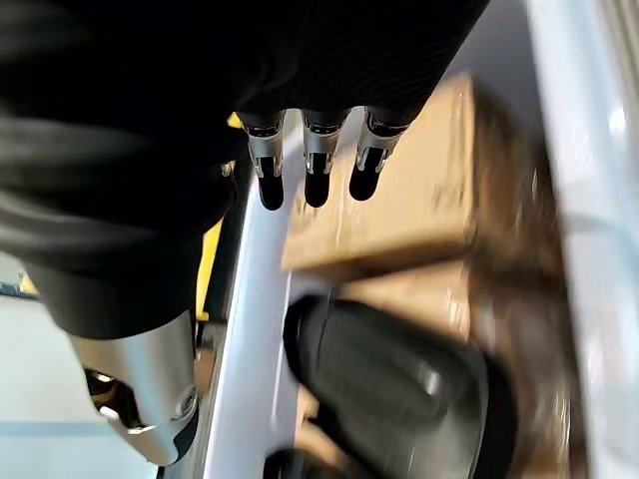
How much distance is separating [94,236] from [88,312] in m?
0.017

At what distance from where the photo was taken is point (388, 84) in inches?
3.07

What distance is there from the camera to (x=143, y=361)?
0.071m

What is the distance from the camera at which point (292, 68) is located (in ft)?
0.203

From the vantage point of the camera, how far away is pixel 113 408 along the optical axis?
0.081 meters

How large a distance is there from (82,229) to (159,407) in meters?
0.056

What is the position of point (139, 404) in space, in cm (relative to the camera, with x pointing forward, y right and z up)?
(8.1, -4.2, -3.8)

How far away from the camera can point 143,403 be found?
81mm

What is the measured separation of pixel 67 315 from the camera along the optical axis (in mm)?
61

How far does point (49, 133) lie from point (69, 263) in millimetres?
21

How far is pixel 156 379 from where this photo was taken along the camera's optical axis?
7.7 centimetres

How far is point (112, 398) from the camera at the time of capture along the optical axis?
78 millimetres

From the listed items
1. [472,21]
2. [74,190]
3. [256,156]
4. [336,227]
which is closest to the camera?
[74,190]

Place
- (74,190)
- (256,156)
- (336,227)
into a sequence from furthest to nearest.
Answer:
(336,227) > (256,156) > (74,190)

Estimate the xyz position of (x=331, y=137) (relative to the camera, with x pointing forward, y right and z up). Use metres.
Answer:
(0.130, 0.011, 0.048)

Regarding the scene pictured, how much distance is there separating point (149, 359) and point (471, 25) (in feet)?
0.342

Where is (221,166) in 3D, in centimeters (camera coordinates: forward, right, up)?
(6.1, -1.6, 1.7)

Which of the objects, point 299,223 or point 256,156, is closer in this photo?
point 256,156

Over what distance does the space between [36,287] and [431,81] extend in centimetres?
10.1

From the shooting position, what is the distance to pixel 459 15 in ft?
0.207

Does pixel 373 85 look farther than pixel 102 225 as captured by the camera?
Yes

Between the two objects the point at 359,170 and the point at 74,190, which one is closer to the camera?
the point at 74,190
